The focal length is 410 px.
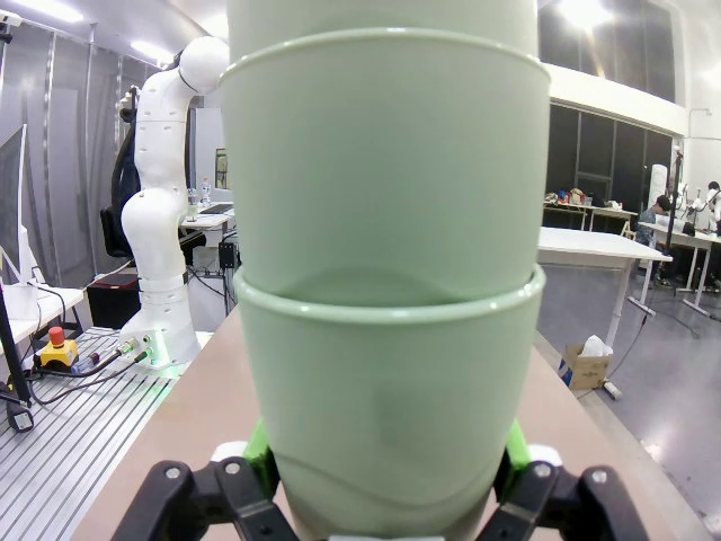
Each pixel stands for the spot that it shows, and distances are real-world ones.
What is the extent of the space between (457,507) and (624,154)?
6.502 meters

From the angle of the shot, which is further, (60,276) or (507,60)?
(60,276)

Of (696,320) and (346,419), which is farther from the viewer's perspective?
(696,320)

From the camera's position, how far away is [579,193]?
5.084 meters

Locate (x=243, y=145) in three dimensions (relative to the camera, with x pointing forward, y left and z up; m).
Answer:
(0.073, 0.023, 0.028)

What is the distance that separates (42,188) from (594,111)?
6521 mm

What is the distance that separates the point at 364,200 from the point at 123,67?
4.770m

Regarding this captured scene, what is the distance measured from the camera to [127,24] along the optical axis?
2716 millimetres

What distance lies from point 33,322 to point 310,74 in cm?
106.4

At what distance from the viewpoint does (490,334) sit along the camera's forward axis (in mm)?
77

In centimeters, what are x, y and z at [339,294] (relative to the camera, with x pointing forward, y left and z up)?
(7.3, 0.4, -0.1)

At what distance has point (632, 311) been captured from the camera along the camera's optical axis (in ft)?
11.255

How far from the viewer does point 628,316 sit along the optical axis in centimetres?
330.8

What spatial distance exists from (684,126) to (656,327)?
146.33 inches

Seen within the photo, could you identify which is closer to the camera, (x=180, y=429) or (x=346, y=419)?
(x=346, y=419)

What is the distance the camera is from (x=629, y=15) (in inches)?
146.01

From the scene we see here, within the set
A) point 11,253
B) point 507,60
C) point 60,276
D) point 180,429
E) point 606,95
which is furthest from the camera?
point 606,95

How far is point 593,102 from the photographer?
14.630 feet

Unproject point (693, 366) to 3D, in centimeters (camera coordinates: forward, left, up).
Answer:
(231.7, -253.6, -59.8)

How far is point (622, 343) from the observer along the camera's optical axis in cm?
273.4

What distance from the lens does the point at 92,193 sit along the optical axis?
3314mm

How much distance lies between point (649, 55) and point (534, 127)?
6.288 meters

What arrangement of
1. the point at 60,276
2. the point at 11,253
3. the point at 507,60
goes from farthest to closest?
the point at 60,276 > the point at 11,253 > the point at 507,60
